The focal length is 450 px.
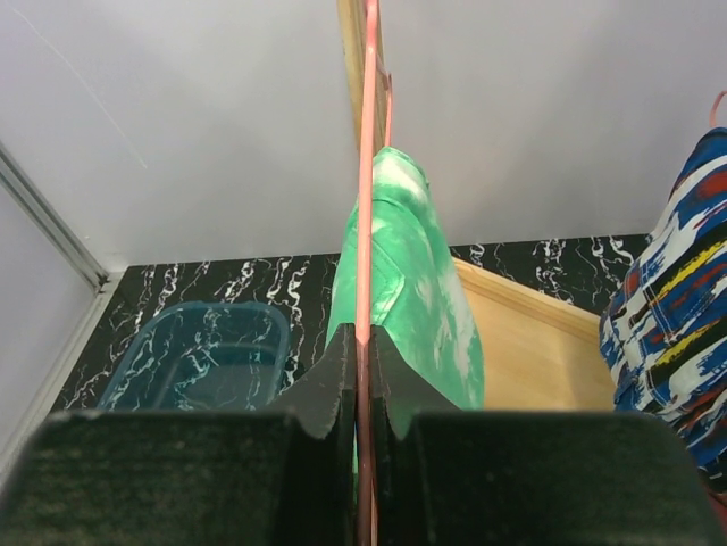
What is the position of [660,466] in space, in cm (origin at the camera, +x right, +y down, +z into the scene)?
(2.1, 1.3, 3.1)

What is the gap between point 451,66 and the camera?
61.4 centimetres

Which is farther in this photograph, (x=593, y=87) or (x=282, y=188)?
(x=282, y=188)

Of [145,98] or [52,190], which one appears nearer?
[145,98]

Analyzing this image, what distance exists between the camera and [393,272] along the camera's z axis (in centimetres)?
24.0

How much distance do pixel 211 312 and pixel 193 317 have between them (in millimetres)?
42

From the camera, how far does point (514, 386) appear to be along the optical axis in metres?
0.646

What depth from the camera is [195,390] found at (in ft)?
2.329

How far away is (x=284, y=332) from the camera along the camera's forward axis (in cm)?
66.3

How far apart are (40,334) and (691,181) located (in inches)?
39.85

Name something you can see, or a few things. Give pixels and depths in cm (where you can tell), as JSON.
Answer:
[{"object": "teal plastic tub", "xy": [205, 353], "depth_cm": 75.9}, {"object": "pink hanger", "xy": [366, 171]}]

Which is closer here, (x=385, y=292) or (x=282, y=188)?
(x=385, y=292)

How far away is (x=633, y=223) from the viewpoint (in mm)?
815

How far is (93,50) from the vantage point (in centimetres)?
61.0

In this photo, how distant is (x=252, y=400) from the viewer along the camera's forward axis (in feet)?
2.252

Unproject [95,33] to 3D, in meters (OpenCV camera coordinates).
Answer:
(-0.367, -0.329, 0.593)

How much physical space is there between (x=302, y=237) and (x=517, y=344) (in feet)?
1.437

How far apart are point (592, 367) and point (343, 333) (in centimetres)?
63.0
